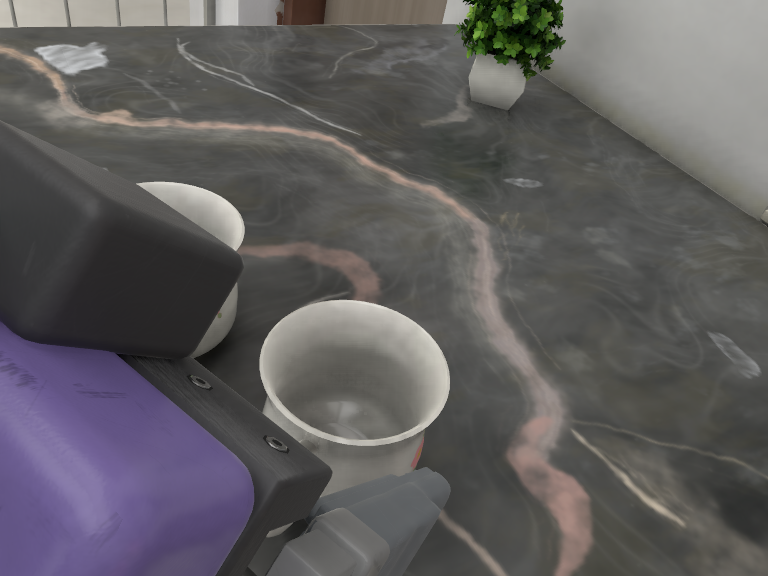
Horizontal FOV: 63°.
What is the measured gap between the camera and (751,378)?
36.0 centimetres

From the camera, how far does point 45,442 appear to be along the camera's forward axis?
6.5cm

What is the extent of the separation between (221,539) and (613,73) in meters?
0.626

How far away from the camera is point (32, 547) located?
6.1 cm

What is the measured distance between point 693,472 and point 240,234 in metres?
0.240

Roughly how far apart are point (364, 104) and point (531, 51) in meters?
0.148

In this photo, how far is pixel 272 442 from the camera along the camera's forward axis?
0.098 meters

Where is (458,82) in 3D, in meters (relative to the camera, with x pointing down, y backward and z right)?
(-0.204, -0.620, 0.074)

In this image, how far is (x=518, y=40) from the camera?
54.0 centimetres

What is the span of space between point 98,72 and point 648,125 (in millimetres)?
483

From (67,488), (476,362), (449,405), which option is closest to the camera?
(67,488)

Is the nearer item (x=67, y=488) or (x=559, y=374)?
(x=67, y=488)

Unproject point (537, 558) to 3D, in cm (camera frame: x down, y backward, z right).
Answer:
(10.9, -25.3, 6.2)

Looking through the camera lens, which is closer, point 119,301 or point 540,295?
point 119,301

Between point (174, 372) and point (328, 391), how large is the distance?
0.587 ft

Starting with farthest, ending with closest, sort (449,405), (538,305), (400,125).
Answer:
(400,125) > (538,305) > (449,405)

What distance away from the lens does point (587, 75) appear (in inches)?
24.79

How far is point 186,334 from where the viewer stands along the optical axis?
10.5cm

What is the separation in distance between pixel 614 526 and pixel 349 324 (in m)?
0.145

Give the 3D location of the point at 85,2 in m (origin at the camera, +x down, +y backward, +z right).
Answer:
(-0.955, -2.091, -0.999)

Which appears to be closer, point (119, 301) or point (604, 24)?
point (119, 301)

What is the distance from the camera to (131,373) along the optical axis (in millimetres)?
90

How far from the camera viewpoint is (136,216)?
8.4 cm
